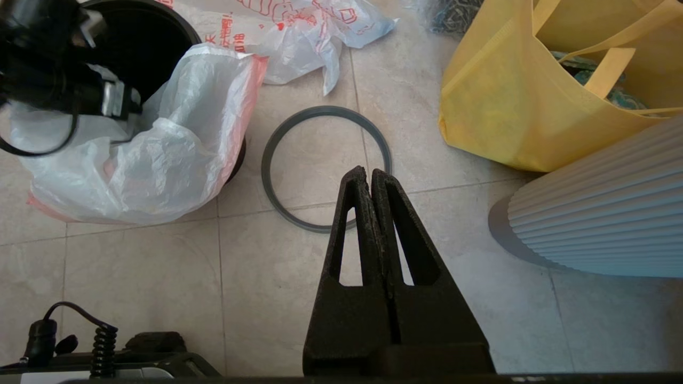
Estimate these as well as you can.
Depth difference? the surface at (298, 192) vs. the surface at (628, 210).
36.1 cm
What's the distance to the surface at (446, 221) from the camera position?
65.8 cm
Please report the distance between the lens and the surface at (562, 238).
45.2 cm
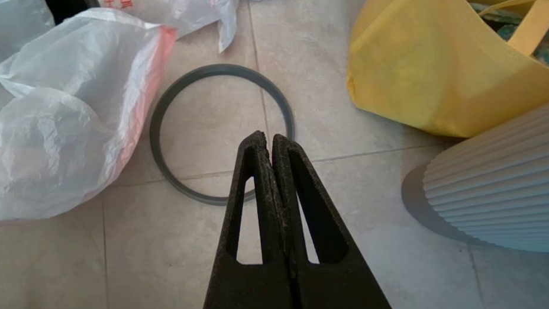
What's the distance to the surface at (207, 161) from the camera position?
67.0 cm
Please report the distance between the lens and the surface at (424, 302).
63.8 cm
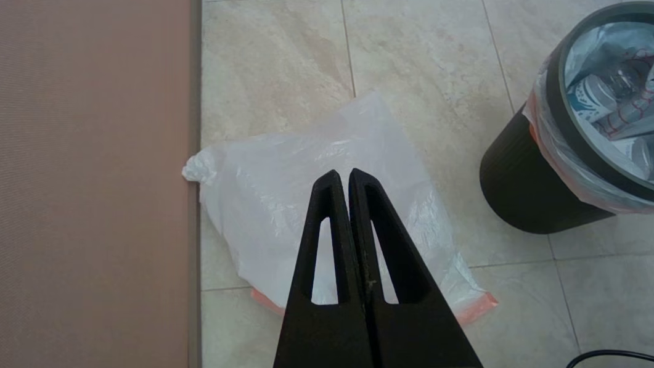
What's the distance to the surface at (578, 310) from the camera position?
68.3 cm
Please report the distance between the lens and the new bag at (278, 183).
57.5 cm
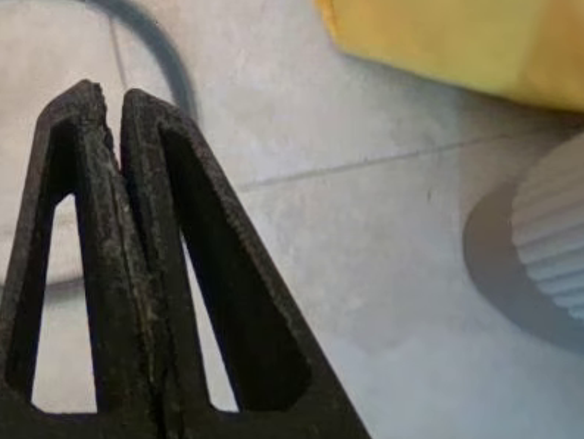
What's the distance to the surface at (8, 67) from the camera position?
69.0 cm
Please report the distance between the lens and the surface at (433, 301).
72.1 cm
